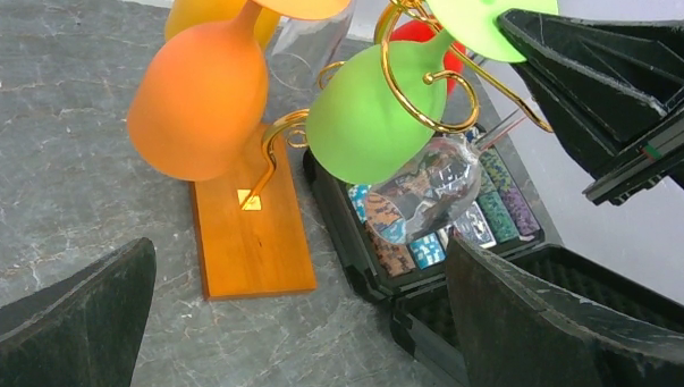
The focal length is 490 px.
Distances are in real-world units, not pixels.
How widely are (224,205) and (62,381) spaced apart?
433 mm

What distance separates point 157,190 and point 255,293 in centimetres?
15.1

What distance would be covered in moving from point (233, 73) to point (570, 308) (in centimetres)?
22.3

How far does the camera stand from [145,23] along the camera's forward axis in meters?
0.606

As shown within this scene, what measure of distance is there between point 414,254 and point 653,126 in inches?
14.96

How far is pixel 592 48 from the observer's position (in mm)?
227

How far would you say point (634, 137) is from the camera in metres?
0.213

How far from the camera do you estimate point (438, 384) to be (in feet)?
1.878

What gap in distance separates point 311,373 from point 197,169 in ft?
0.896

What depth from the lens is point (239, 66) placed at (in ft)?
0.889

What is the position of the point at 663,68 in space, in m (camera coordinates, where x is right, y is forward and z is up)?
(0.144, 0.229, 0.056)

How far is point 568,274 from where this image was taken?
26.79 inches

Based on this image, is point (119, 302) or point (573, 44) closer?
point (119, 302)

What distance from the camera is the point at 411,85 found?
297 millimetres

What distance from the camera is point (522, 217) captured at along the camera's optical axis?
705 millimetres

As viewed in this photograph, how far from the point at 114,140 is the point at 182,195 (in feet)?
0.306

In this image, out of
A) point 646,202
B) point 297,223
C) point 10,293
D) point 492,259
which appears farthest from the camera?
point 646,202

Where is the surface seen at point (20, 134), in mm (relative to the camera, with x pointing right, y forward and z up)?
(-315, 456, 58)

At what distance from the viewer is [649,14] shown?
77.0cm

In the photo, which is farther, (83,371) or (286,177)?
(286,177)

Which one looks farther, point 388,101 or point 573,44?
point 388,101

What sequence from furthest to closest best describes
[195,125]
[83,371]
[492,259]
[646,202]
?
[646,202]
[195,125]
[492,259]
[83,371]

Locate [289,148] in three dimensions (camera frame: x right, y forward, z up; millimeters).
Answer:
(-67, 618, 57)
